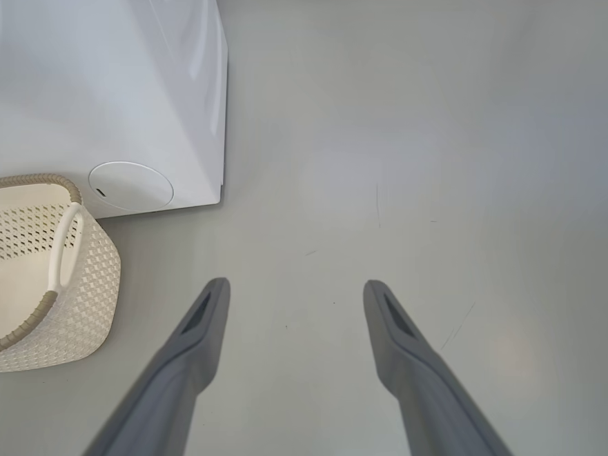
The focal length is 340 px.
the machine at (x=72, y=89) camera distance: 12.4 inches.
